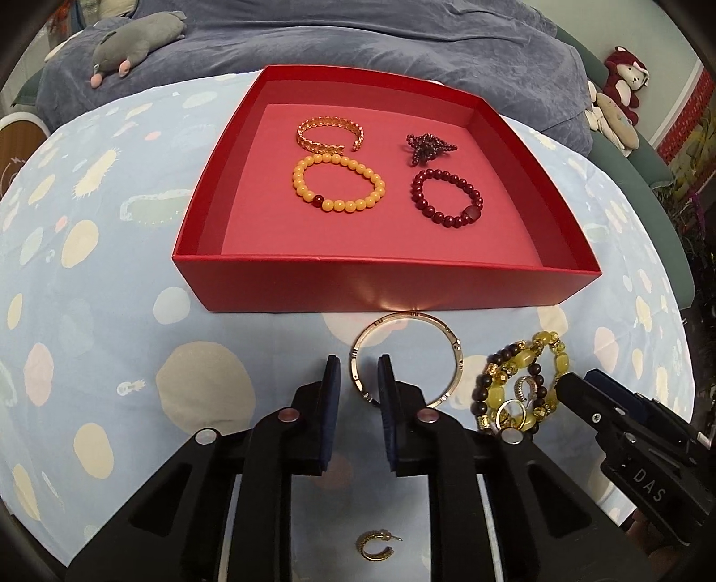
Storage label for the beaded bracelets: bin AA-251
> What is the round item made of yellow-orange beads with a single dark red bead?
A beaded bracelet
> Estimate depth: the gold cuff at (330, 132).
22.1cm
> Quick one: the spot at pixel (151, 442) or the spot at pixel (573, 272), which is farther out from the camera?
the spot at pixel (573, 272)
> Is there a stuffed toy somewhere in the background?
Yes, there are stuffed toys in the background.
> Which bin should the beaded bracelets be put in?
The beaded bracelets should go in bin AA-251.
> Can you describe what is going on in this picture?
A black gripper is held over a table covered with a pale blue spotted cloth, where several pieces of jewelry are laid out. Some of the jewelry sits inside an open red box, and the rest lies on the cloth. Behind the table is a seat draped with a grey-blue cover, with plush toys around it.
